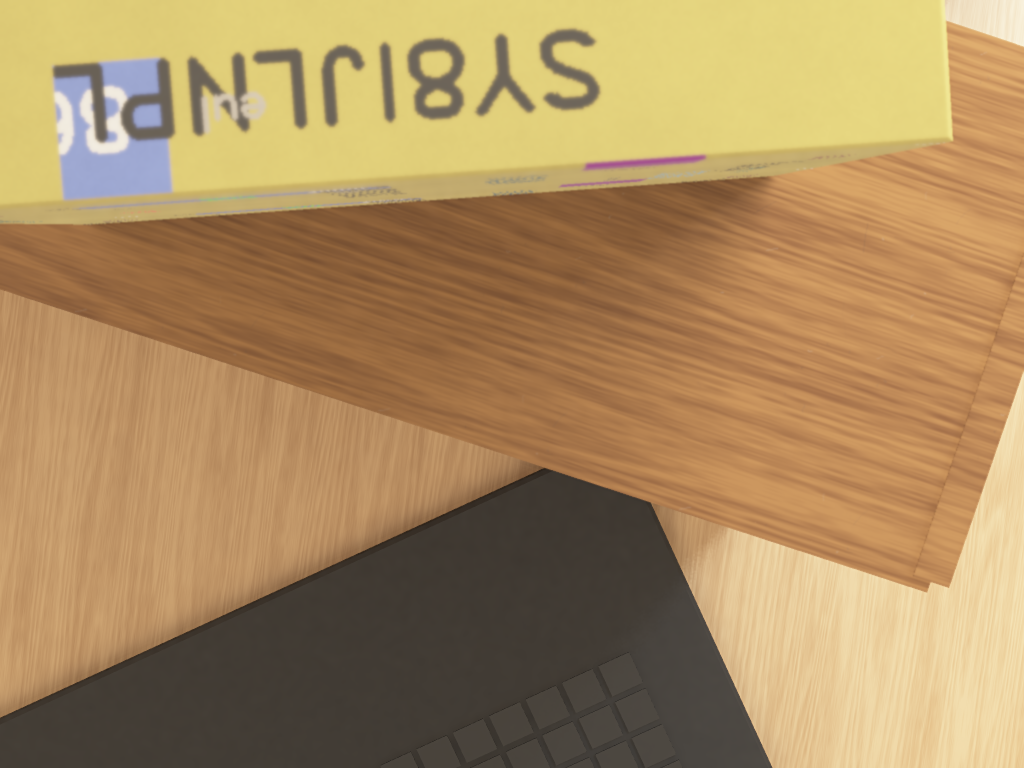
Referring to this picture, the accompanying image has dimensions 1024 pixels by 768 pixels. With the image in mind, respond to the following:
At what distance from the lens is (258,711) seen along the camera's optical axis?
3.588 feet

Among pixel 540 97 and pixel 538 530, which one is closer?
pixel 540 97

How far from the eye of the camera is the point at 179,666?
3.583 ft

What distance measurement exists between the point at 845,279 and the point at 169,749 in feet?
1.704

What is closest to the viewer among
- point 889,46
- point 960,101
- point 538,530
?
point 889,46

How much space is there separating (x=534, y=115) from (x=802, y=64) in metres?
0.050

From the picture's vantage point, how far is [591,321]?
0.697 metres

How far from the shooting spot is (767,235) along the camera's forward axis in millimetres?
696

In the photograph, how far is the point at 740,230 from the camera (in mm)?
696

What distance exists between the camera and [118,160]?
1.377 feet

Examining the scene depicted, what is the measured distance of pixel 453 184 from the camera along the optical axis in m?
0.489

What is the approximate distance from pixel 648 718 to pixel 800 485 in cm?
41.4

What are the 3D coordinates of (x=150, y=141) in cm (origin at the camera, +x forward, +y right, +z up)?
(41.9, -6.6, 4.4)

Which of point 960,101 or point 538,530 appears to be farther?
point 538,530

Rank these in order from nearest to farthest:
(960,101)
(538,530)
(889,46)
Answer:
(889,46), (960,101), (538,530)

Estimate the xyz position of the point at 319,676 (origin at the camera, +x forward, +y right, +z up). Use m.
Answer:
(1.093, -0.091, -0.139)

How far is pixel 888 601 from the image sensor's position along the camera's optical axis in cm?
110.4

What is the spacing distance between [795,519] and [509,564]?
0.400 m

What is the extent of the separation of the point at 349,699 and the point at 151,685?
0.309 ft

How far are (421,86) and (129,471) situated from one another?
0.705 meters

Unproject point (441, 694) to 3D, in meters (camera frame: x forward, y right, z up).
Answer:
(1.094, -0.033, -0.147)

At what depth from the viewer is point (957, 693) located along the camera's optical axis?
110.7 cm
